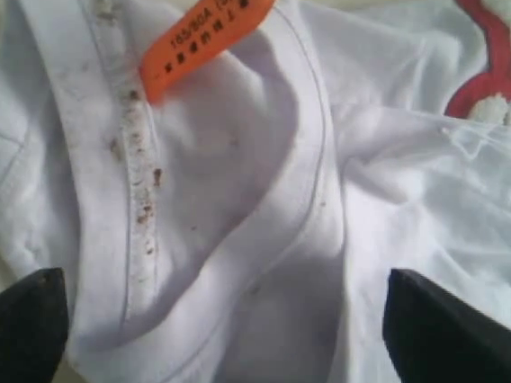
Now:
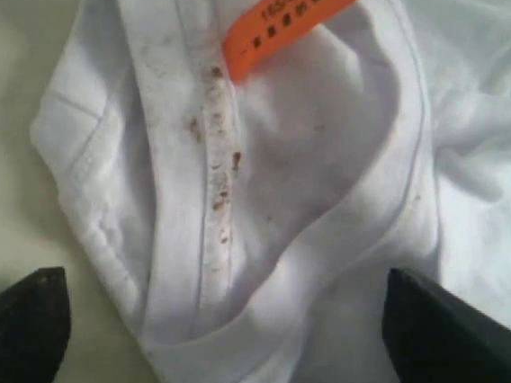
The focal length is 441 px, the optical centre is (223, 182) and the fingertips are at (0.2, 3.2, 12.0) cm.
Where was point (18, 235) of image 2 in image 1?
out of view
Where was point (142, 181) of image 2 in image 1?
[67, 201]
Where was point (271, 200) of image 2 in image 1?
[193, 211]
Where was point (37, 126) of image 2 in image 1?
out of view
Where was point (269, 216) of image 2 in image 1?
[193, 226]
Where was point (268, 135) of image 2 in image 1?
[186, 152]
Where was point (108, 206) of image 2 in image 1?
[33, 226]
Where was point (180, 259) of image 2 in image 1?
[106, 272]
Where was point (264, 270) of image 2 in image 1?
[190, 277]
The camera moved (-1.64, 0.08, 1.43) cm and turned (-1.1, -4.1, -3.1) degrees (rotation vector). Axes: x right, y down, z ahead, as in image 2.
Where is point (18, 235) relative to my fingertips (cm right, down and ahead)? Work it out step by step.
Match in image 1: out of view, so can't triangulate
Depth ≈ 12.7 cm
Right of the camera = (x − centre x) × depth ÷ focal length = (18 − 223) × 12.7 ÷ 441 = -5.9 cm
Down from the camera = (y − centre y) × depth ÷ focal length = (235 − 182) × 12.7 ÷ 441 = 1.5 cm
Offset = (right, down, depth) − fingertips = (-5.9, 1.5, 12.7) − (0.2, 3.2, 12.0) = (-6.1, -1.7, 0.7) cm
Is that point where the fingertips would close? no
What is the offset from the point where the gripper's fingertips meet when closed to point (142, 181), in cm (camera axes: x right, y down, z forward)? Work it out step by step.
Match in image 1: (67, 201)
Lens distortion: small
Corrected for the turn = (67, 201) rotated by (1.1, 4.1, 3.1) degrees = (101, 185)
Shift in x = 101 − 142 = -41 px
Pixels from centre = 101 − 223 = -122 px
Depth = (focal length × move right − pixels from centre × move ahead) ÷ shift = (441 × (-1.64) − (-122) × 1.43) ÷ (-41) = (-723.24 − (-174.46)) ÷ (-41) = -548.78 ÷ (-41) = 13.4 cm
Right of the camera = (x − centre x) × depth ÷ focal length = (142 − 223) × 13.4 ÷ 441 = -2.5 cm
Down from the camera = (y − centre y) × depth ÷ focal length = (181 − 182) × 13.4 ÷ 441 = 0.0 cm
Offset = (right, down, depth) − fingertips = (-2.5, 0.0, 13.4) − (0.2, 3.2, 12.0) = (-2.7, -3.2, 1.4) cm
Is that point where the fingertips would close? no
